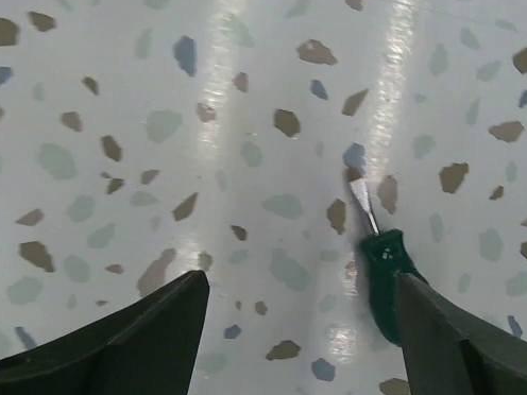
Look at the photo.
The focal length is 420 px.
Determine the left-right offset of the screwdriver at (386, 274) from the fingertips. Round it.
Should be 4 centimeters right.
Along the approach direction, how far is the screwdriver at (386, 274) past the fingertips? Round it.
4 centimeters in the pointing direction.
